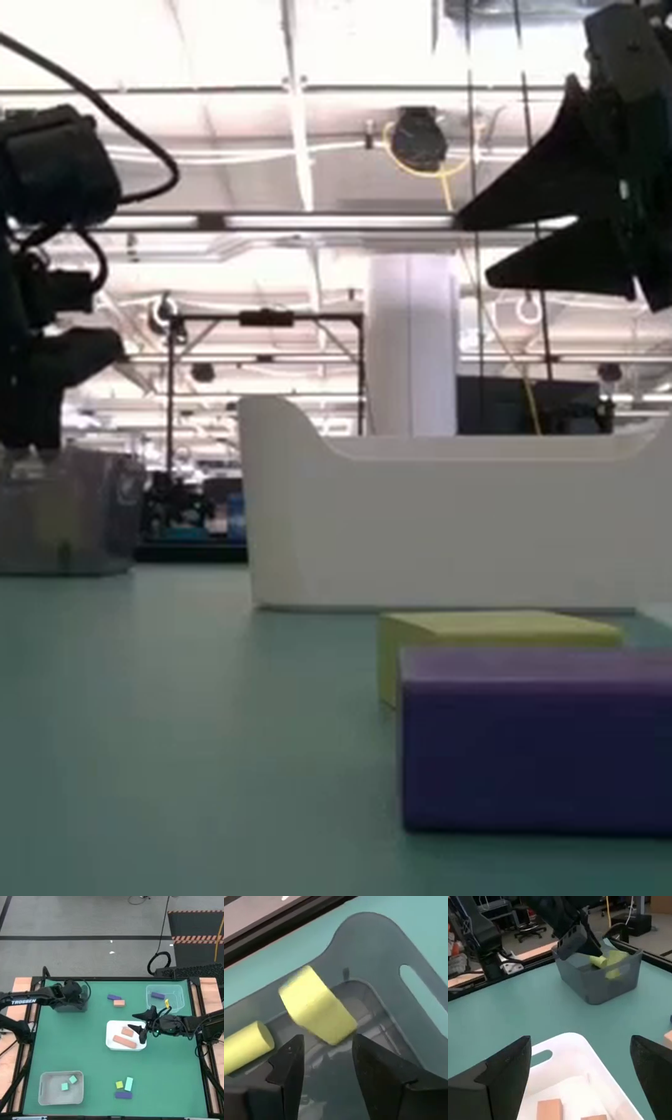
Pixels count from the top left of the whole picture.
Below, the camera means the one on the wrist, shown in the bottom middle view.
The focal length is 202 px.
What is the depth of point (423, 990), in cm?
19.1
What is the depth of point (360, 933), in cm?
14.0
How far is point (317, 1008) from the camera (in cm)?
15.2
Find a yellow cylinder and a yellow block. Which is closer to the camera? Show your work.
Yellow cylinder: pixel (236, 1050), depth ≈ 17.7 cm
Yellow block: pixel (317, 1014), depth ≈ 15.5 cm
Comparison: 15.5 < 17.7
Closer to the camera: yellow block
